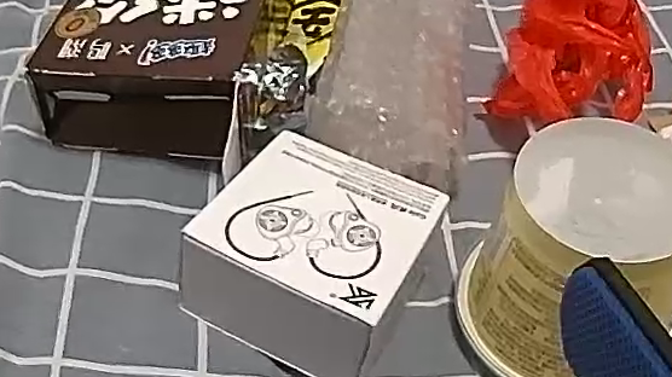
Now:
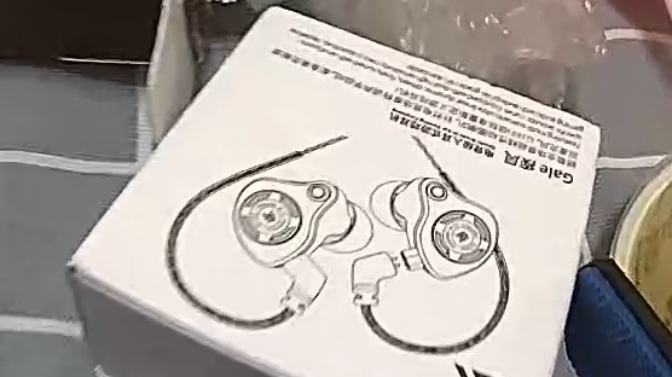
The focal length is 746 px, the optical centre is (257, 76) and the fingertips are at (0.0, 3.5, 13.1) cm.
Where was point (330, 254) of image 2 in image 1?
[298, 237]
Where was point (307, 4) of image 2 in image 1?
[302, 130]
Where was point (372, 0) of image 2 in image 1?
[335, 130]
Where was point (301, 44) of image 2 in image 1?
[296, 148]
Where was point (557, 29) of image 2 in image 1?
[437, 147]
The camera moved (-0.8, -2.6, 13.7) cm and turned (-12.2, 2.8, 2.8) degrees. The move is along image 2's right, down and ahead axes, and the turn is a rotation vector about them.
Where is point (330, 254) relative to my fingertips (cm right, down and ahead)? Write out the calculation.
Same point in image 1: (298, 237)
Lens distortion: small
Without the rotation = (298, 237) rotated by (12.2, -2.8, -2.8) degrees = (265, 74)
Parallax in y = 74 - 254 = -180 px
Pixels from centre = 74 - 76 = -2 px
Depth = (focal length * move down - pixels from centre * move ahead) / parallax = (746 * (-2.6) - (-2) * 13.7) / (-180) = (-1939.6 - (-27.4)) / (-180) = -1912.2 / (-180) = 10.6 cm
Right of the camera = (x - centre x) * depth / focal length = (330 - 257) * 10.6 / 746 = 1.0 cm
Down from the camera = (y - centre y) * depth / focal length = (254 - 76) * 10.6 / 746 = 2.5 cm
From the fingertips = (right, down, depth) - fingertips = (1.0, 2.5, 10.6) - (0.0, 3.5, 13.1) = (1.0, -1.0, -2.5) cm
Would closing now pinch that exact spot? maybe
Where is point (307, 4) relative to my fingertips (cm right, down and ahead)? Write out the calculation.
Same point in image 1: (302, 130)
Lens distortion: small
Without the rotation = (302, 130) rotated by (12.2, -2.8, -2.8) degrees = (264, -31)
Parallax in x = 264 - 307 = -43 px
Pixels from centre = 264 - 257 = 7 px
Depth = (focal length * move right - pixels from centre * move ahead) / parallax = (746 * (-0.8) - 7 * 13.7) / (-43) = (-596.8 - 95.9) / (-43) = -692.7 / (-43) = 16.1 cm
Right of the camera = (x - centre x) * depth / focal length = (307 - 257) * 16.1 / 746 = 1.1 cm
Down from the camera = (y - centre y) * depth / focal length = (4 - 76) * 16.1 / 746 = -1.6 cm
From the fingertips = (right, down, depth) - fingertips = (1.1, -1.6, 16.1) - (0.0, 3.5, 13.1) = (1.1, -5.1, 3.0) cm
Would closing now pinch that exact spot? no
